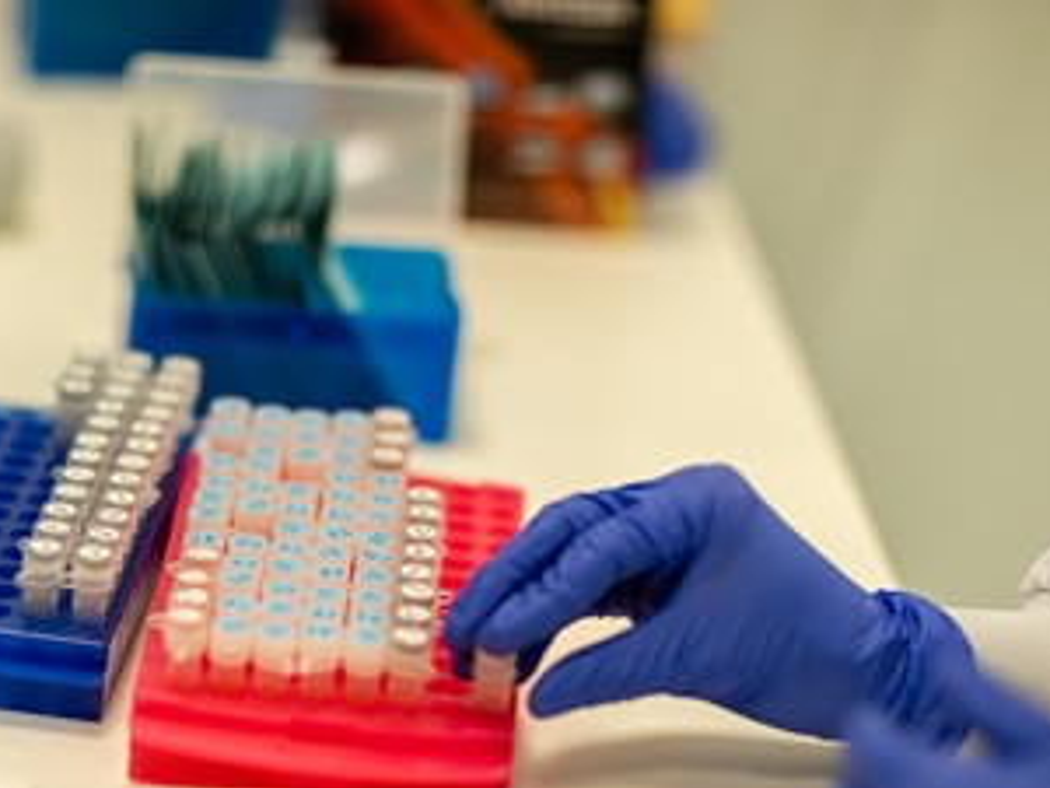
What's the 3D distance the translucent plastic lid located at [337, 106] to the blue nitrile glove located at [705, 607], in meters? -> 0.38 m
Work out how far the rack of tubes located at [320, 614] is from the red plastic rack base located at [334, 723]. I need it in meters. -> 0.04 m
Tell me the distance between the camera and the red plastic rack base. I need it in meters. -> 1.01 m
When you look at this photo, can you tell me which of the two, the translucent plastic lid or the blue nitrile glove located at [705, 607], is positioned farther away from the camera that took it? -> the translucent plastic lid
